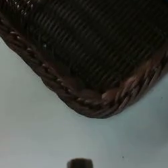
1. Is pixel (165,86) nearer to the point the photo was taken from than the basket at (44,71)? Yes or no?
no
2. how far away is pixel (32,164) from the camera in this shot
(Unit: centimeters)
38.7 centimeters
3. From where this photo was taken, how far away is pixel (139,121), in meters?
0.401 meters
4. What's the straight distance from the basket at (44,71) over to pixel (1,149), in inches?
3.8 inches
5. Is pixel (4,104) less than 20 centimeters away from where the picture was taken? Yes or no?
no
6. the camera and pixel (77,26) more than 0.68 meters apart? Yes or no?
no
